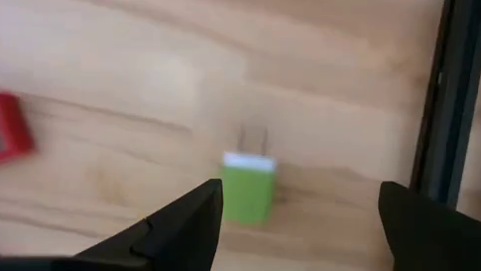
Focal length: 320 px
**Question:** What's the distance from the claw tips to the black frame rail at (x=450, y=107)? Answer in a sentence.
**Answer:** The fingertips are 134 mm from the black frame rail at (x=450, y=107).

